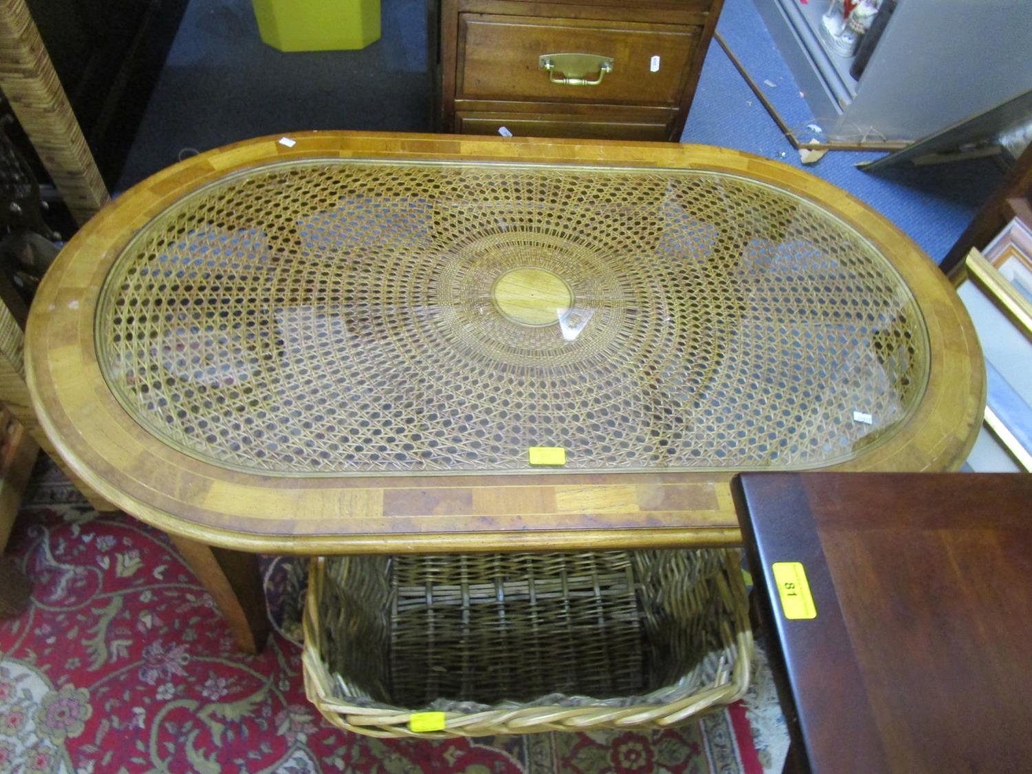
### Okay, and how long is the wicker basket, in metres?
0.58

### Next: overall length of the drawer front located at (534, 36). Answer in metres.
0.33

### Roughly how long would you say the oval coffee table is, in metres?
1.10

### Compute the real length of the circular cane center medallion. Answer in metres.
0.10

